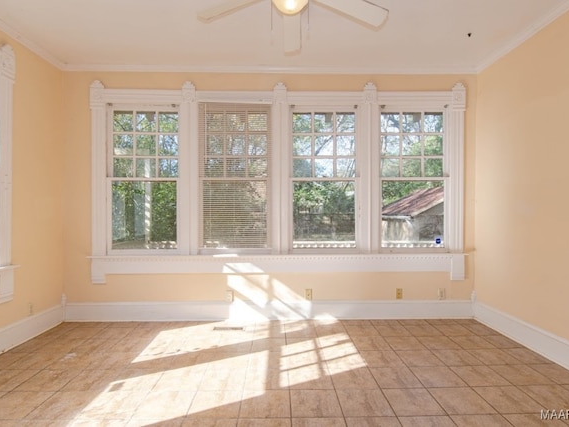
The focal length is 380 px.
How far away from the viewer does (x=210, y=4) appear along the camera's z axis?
3.07 m

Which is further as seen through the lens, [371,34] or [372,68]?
[372,68]

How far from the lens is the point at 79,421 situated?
2.31 metres

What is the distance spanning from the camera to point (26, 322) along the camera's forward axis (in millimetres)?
3681

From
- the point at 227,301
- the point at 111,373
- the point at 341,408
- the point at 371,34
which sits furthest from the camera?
the point at 227,301

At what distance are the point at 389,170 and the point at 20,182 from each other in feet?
12.6

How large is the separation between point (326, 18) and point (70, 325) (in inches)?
159

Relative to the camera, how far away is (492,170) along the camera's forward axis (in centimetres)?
404

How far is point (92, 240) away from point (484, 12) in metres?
4.46

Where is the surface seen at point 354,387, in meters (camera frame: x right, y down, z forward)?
(0.50, 1.25, 2.72)

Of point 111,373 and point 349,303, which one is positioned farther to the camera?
point 349,303

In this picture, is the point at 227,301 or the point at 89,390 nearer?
the point at 89,390

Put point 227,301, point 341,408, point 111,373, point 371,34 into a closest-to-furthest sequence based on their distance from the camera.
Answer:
point 341,408 < point 111,373 < point 371,34 < point 227,301

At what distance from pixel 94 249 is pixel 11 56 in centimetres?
203

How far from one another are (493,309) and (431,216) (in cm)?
118

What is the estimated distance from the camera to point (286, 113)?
14.2ft

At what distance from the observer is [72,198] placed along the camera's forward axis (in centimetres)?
427

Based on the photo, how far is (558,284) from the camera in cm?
313

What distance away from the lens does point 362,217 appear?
4374 mm

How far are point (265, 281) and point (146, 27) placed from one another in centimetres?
281

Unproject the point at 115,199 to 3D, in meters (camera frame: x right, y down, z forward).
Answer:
(-1.93, -0.16, 4.33)

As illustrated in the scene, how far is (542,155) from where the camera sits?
3.30m

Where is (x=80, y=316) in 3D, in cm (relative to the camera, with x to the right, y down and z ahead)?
(-230, 116, 428)
